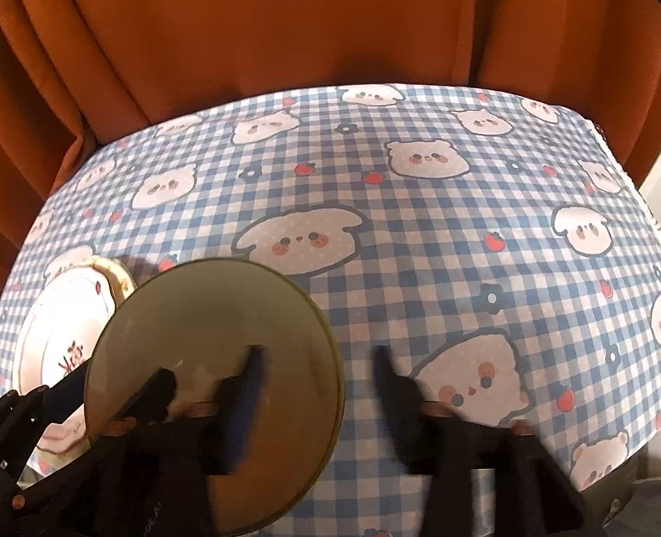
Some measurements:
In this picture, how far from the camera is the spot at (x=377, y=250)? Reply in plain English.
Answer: In this image, the depth of the spot at (x=377, y=250) is roughly 254mm.
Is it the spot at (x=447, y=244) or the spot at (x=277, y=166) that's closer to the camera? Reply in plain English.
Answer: Between the spot at (x=447, y=244) and the spot at (x=277, y=166), the one that comes first in depth is the spot at (x=447, y=244).
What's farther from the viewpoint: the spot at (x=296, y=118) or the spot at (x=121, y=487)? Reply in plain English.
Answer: Of the spot at (x=296, y=118) and the spot at (x=121, y=487), the one with the larger depth is the spot at (x=296, y=118).
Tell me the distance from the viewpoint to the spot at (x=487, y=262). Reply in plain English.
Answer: From the lens, the spot at (x=487, y=262) is about 241mm away.
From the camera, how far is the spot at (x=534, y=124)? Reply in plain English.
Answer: Measured from the camera, the spot at (x=534, y=124) is 381mm away.
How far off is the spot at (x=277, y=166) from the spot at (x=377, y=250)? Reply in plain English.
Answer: The distance from the spot at (x=377, y=250) to the spot at (x=277, y=166) is 165mm.
